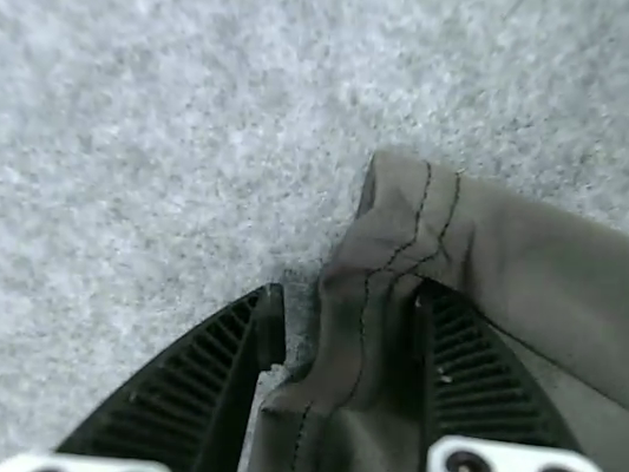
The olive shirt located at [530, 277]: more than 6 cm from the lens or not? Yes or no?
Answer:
Yes.
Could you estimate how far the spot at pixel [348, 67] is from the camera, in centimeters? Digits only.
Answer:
11.5
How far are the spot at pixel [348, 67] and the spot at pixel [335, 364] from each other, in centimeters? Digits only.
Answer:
7.0
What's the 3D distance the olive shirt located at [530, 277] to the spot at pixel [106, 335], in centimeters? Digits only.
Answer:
10.4
